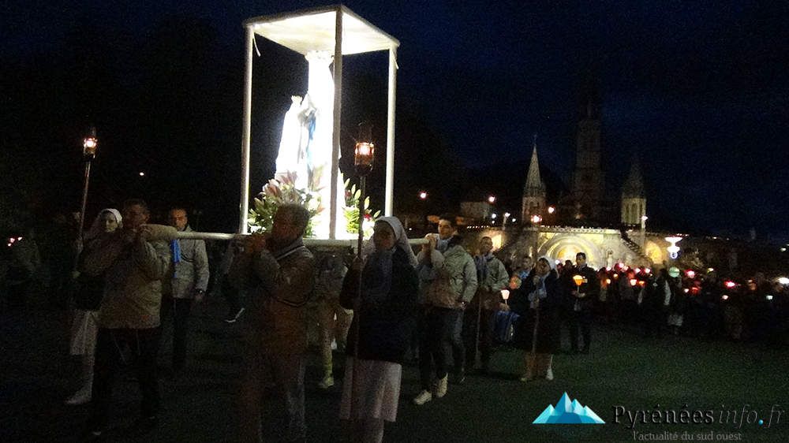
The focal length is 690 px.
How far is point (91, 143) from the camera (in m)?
8.211
